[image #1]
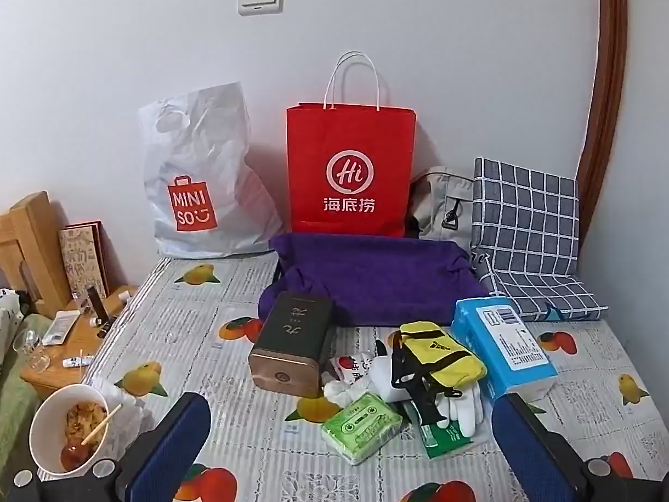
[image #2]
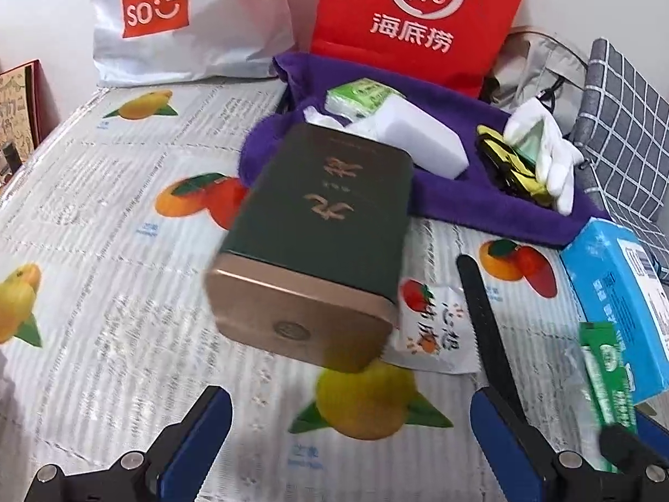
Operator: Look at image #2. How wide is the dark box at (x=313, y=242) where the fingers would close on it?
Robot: 2.9 inches
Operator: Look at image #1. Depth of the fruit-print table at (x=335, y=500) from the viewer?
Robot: 11.6 inches
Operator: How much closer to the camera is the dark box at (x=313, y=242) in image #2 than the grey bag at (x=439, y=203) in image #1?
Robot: 19.9 inches
